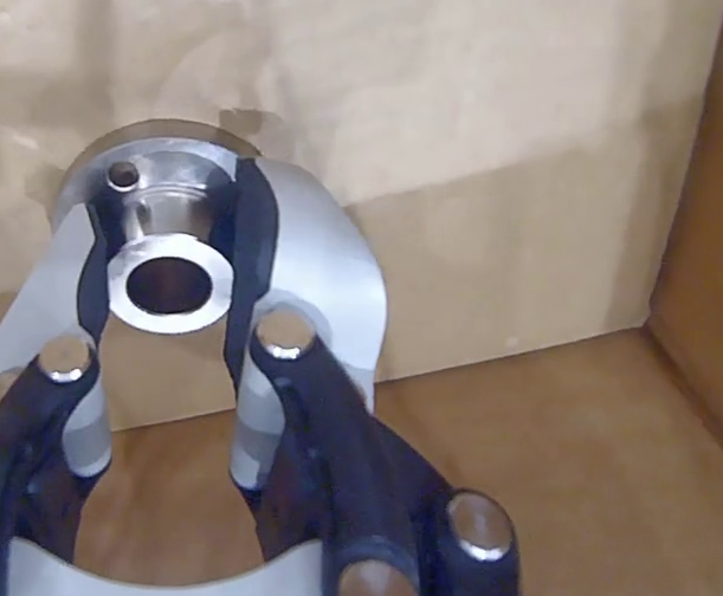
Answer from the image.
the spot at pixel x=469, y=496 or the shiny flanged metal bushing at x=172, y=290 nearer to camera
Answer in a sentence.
Of the spot at pixel x=469, y=496 and the shiny flanged metal bushing at x=172, y=290, nearest the camera position is the spot at pixel x=469, y=496.
